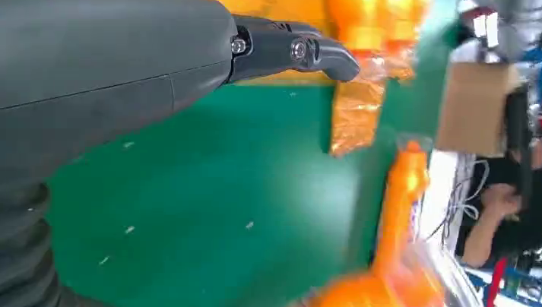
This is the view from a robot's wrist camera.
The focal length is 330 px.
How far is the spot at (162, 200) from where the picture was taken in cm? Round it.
25 centimetres.
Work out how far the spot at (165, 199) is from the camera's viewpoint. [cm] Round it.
25 centimetres.
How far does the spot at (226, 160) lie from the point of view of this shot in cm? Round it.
29 centimetres.
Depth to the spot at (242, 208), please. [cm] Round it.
31 centimetres.
